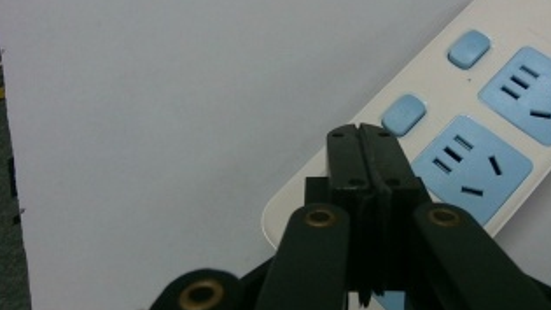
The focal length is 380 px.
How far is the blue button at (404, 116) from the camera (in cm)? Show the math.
True size ≈ 1.3 cm
Opposite edges: (392, 104), (413, 125)
Apparent size = √((413 - 392)² + (125 - 104)²) = 30 px
Distance = focal length · true size / apparent size = 380 · 1.3 / 30 = 16.5 cm
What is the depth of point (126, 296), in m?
0.18
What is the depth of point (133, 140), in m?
0.22
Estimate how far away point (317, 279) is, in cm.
5.7
